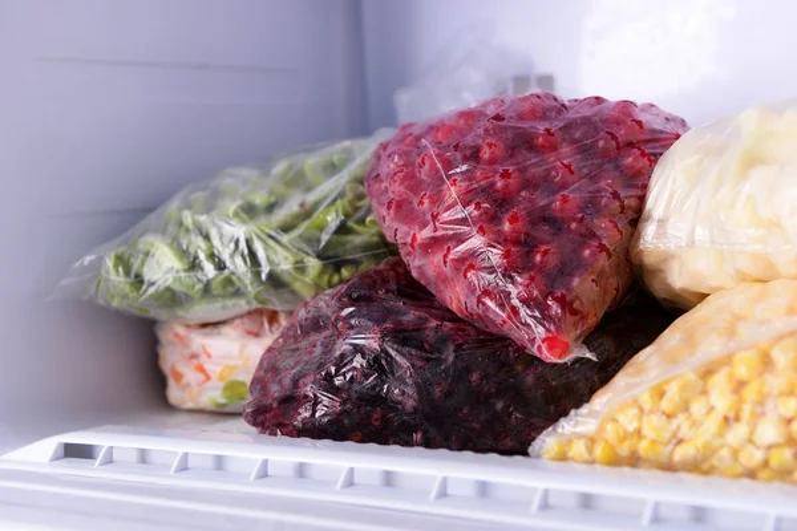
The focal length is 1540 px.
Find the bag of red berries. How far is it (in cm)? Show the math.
Position in the image: (522, 210)
Opposite edges: (384, 231), (644, 189)
Size in the image = sqrt((644 - 384)^2 + (231 - 189)^2) = 263 px
Real size: about 12.7 cm
Depth = focal length * real size / size in the image = 1540 * 12.7 / 263 = 74.4 cm
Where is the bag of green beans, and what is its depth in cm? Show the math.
Position in the image: (242, 239)
Opposite edges: (59, 292), (367, 199)
Size in the image = sqrt((367 - 59)^2 + (292 - 199)^2) = 322 px
Real size: about 18.4 cm
Depth = focal length * real size / size in the image = 1540 * 18.4 / 322 = 88.0 cm
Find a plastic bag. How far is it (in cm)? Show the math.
Position in the image: (424, 372)
Opposite edges: (257, 372), (667, 324)
Size in the image = sqrt((667 - 257)^2 + (372 - 324)^2) = 413 px
Real size: about 20.2 cm
Depth = focal length * real size / size in the image = 1540 * 20.2 / 413 = 75.3 cm
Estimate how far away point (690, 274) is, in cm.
72.6
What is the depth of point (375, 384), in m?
0.750
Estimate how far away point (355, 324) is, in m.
0.770
